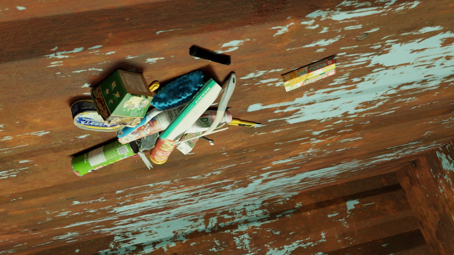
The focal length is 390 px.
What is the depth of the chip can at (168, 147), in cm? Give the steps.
Edge pixels: (151, 160), (183, 133)
Physical span across the view ≈ 14.7 cm
Span in pixels = √((183 − 151)² + (160 − 133)²) = 42 px
Distance = focal length × physical span ÷ span in pixels = 390 × 14.7 ÷ 42 = 136.5 cm
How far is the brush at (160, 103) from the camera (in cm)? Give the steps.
Edge pixels: (117, 133), (204, 82)
Physical span across the view ≈ 28.1 cm
Span in pixels = √((204 − 117)² + (133 − 82)²) = 101 px
Distance = focal length × physical span ÷ span in pixels = 390 × 28.1 ÷ 101 = 108.5 cm
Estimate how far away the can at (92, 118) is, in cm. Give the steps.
Edge pixels: (78, 100), (116, 131)
Physical span across the view ≈ 13.3 cm
Span in pixels = √((116 − 78)² + (131 − 100)²) = 49 px
Distance = focal length × physical span ÷ span in pixels = 390 × 13.3 ÷ 49 = 105.9 cm
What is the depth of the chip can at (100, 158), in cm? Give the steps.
Edge pixels: (72, 168), (136, 143)
Physical span across the view ≈ 23.5 cm
Span in pixels = √((136 − 72)² + (168 − 143)²) = 69 px
Distance = focal length × physical span ÷ span in pixels = 390 × 23.5 ÷ 69 = 132.8 cm
